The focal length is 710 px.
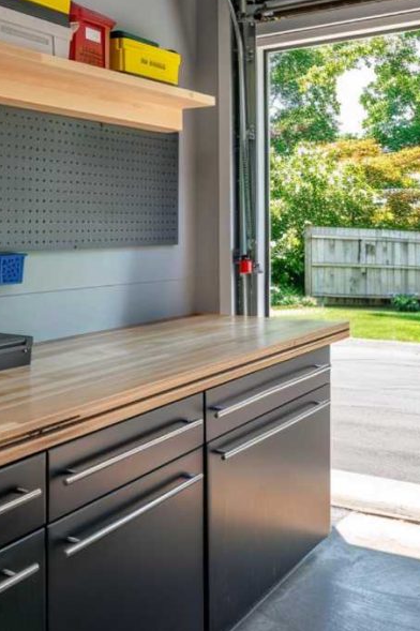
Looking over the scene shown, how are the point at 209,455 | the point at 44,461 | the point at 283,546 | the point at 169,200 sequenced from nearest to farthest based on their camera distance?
1. the point at 44,461
2. the point at 209,455
3. the point at 283,546
4. the point at 169,200

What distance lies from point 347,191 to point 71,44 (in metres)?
1.50

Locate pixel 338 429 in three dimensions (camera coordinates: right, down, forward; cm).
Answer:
(62, 55, 353)

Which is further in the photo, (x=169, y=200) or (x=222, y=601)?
(x=169, y=200)

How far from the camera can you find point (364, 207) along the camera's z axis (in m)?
3.15

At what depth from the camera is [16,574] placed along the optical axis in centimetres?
142

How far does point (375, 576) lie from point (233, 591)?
0.68 m

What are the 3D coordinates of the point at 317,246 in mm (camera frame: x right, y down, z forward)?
(496, -319, 3285)

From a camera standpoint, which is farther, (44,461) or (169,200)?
(169,200)

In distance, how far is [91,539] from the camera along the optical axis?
160 cm

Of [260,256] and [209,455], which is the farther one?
[260,256]

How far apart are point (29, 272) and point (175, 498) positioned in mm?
910

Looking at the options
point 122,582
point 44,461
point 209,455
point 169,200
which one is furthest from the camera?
point 169,200

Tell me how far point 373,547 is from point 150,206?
1.61 metres

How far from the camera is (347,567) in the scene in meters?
2.73

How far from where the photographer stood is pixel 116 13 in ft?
8.81

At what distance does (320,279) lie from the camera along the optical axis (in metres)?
3.30

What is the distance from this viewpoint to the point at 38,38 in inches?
75.4

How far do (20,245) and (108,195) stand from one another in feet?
1.60

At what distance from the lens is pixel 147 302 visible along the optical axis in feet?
9.63

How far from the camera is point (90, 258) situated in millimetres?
2611

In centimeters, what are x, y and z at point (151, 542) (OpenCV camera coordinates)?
(-15, 56, 183)

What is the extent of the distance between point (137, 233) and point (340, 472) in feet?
5.08
